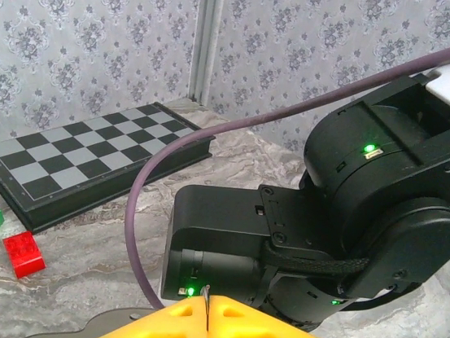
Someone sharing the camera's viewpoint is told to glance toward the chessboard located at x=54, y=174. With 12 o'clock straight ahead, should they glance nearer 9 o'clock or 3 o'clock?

9 o'clock

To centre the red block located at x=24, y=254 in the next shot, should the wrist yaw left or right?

left

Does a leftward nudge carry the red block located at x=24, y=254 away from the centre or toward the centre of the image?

away from the centre

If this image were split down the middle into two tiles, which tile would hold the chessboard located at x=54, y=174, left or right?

left

